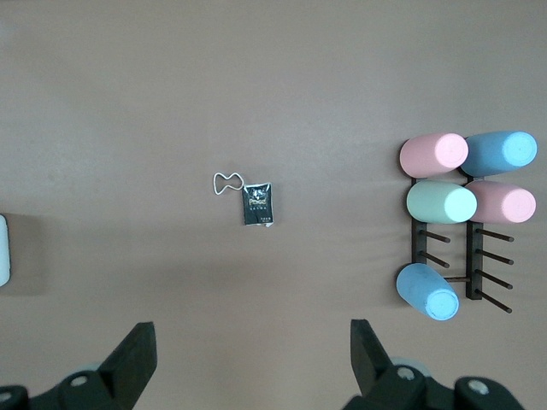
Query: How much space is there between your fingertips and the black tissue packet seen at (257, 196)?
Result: Approx. 44.2 cm
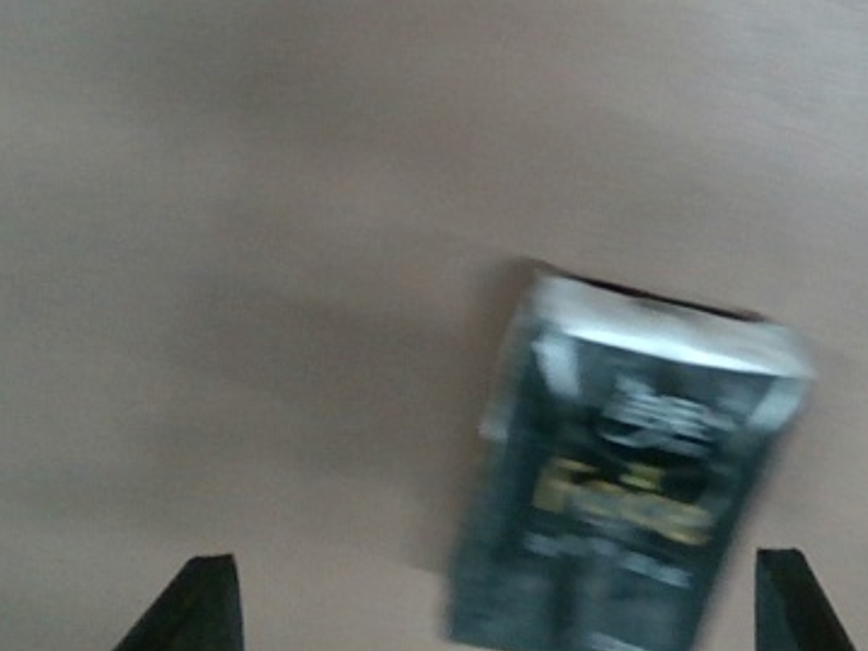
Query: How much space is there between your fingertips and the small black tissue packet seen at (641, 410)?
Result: Approx. 3.8 cm
